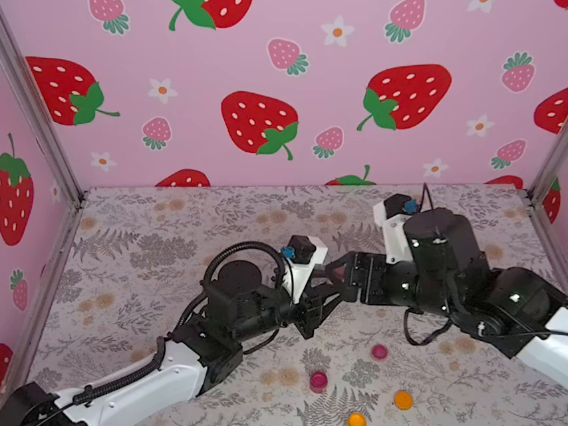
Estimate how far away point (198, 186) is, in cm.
125.8
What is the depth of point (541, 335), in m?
0.463
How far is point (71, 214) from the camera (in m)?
1.258
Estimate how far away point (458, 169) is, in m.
1.233
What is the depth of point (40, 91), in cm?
104.4
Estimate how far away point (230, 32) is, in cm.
95.7
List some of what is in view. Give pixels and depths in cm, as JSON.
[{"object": "orange paint jar", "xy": [358, 422], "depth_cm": 85.8}]
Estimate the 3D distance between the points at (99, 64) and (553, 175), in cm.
108.6
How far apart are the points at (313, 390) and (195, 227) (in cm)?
48.4
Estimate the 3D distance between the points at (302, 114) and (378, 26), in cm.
24.8
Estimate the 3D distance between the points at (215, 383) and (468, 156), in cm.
87.6
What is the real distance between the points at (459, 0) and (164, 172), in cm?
75.4
